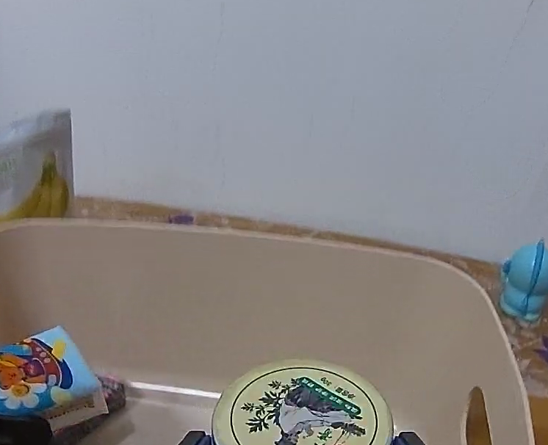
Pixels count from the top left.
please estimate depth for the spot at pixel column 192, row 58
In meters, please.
~0.541 m

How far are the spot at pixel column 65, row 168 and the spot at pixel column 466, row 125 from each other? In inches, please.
~14.2 in

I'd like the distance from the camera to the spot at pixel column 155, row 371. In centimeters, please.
~34.6 cm

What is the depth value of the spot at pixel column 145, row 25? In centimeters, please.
~54.0 cm

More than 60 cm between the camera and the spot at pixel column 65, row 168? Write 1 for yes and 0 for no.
0

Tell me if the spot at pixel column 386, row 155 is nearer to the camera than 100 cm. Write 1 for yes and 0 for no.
1

